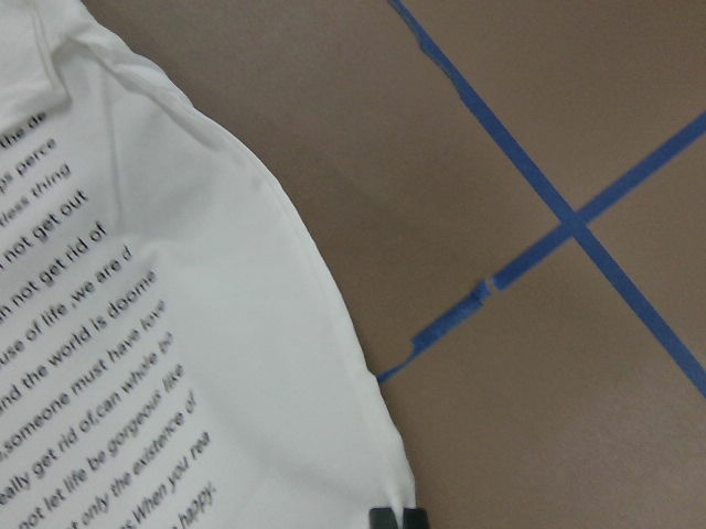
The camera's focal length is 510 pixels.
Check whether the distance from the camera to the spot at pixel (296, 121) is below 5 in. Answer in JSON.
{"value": false}
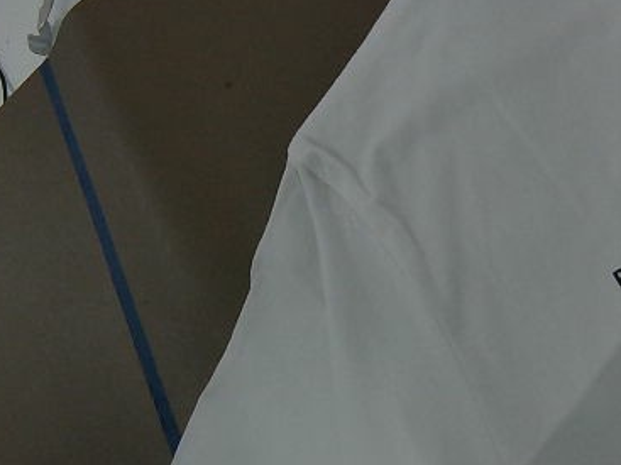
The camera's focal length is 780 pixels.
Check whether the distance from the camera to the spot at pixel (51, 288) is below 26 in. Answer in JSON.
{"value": true}
